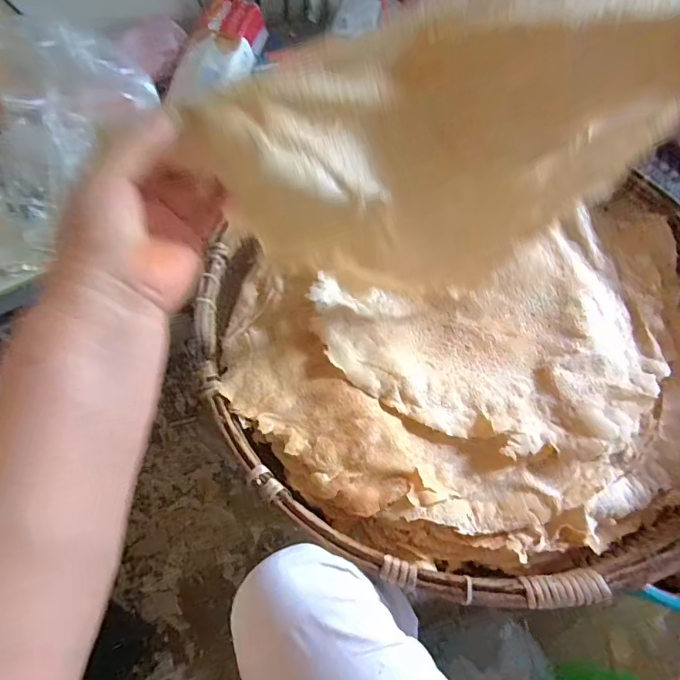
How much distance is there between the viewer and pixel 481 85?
318 mm

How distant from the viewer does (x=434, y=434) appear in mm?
554

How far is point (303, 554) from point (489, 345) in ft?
1.164

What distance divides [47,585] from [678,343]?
2.360 ft

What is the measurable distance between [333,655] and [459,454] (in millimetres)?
255

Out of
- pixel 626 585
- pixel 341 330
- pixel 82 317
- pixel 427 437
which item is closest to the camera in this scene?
pixel 82 317

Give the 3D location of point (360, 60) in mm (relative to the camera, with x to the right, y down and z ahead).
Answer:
(13, -170, 282)

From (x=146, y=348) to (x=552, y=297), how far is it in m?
0.563

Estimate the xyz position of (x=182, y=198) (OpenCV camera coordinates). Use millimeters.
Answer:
(-98, -88, 295)

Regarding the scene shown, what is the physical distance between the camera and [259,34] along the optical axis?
0.809 m

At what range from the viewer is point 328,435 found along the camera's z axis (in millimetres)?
553

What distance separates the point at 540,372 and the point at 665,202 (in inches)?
13.43

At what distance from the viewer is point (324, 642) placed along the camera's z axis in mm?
381

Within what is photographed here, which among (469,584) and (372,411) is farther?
(372,411)

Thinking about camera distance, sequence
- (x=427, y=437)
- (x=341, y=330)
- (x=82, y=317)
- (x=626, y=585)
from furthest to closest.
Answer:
1. (x=341, y=330)
2. (x=427, y=437)
3. (x=626, y=585)
4. (x=82, y=317)

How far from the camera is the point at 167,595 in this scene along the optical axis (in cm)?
82.9

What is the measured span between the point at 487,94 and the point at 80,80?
0.544 meters

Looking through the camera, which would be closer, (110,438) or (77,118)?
(110,438)

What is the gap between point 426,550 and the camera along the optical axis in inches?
20.24

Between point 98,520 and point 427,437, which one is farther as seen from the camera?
point 427,437

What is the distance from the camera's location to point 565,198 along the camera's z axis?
53.0 cm

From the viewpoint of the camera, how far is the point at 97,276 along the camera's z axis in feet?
0.744

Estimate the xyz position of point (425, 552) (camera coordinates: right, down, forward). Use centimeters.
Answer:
(9.7, 23.9, 51.4)
